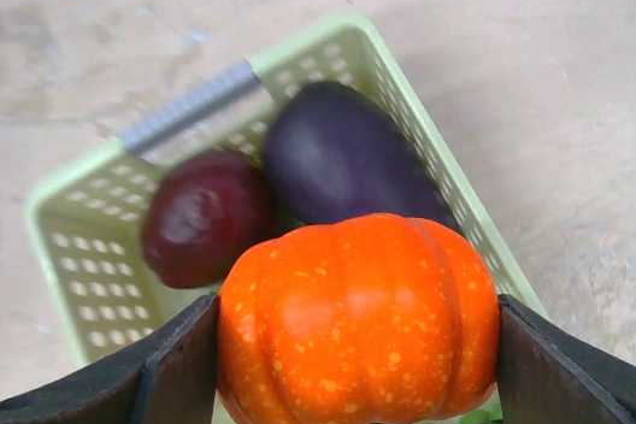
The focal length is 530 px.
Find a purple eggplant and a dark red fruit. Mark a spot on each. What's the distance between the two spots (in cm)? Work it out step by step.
Purple eggplant: at (343, 169), depth: about 26.5 cm
Dark red fruit: at (212, 211), depth: about 27.4 cm
Difference in the image plane: about 7.2 cm
Depth difference = 27.4 - 26.5 = 0.9 cm
Distance = sqrt(difference in the image plane^2 + depth difference^2) = sqrt(7.2^2 + 0.9^2) = 7.3 cm
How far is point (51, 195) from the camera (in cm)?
27.6
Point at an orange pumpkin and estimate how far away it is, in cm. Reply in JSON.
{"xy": [358, 321], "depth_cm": 11.4}
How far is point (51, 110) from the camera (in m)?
0.379
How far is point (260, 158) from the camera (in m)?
0.309
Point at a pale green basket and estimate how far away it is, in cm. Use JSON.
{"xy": [88, 202], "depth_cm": 29.7}
